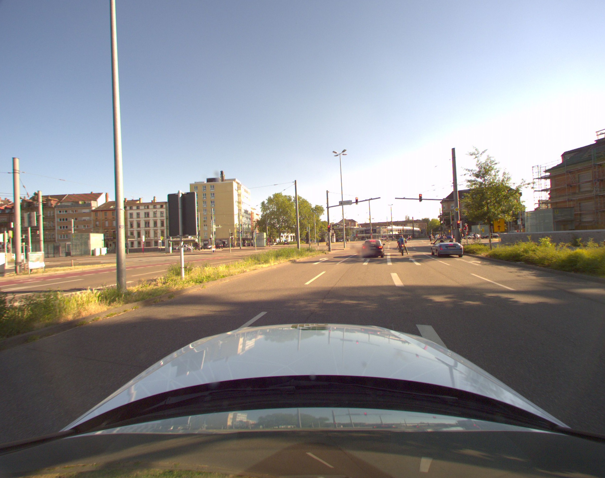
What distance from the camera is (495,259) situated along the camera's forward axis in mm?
13763

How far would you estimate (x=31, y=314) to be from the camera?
4043mm

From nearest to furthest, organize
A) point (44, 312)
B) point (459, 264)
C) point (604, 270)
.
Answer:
point (44, 312), point (604, 270), point (459, 264)

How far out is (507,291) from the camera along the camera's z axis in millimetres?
6148

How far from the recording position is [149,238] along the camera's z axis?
262ft

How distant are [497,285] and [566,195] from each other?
142 ft

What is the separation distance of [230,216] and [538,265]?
78.4 meters

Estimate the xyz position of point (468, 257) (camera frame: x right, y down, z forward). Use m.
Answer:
(11.41, 1.39, 15.96)

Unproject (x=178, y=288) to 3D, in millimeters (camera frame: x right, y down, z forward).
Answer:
(-3769, 1469, 6655)

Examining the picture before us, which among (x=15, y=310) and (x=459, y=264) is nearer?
(x=15, y=310)

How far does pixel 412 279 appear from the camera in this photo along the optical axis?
8.31 meters

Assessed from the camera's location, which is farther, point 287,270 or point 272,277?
point 287,270

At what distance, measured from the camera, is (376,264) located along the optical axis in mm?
12712

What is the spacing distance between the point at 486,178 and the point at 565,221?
23.2 meters

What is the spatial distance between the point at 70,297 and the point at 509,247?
1949 cm

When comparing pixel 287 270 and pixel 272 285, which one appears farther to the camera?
pixel 287 270

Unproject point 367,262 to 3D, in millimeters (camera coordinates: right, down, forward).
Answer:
(3675, 1514, 13822)

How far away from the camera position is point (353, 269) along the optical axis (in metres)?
10.8

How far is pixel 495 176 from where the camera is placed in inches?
624

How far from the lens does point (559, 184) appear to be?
3480 cm

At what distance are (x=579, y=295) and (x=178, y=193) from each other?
12216mm

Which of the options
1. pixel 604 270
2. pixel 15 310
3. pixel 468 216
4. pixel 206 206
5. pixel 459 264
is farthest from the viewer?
pixel 206 206

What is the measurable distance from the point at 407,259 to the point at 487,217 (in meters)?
6.28
